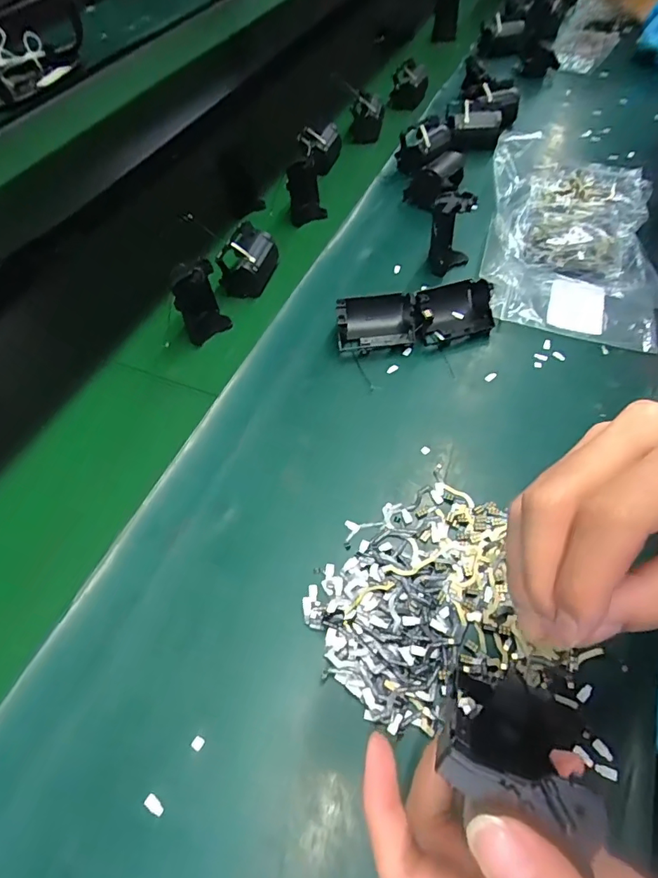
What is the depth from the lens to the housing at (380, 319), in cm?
44.6
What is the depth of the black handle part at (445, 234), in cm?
48.9
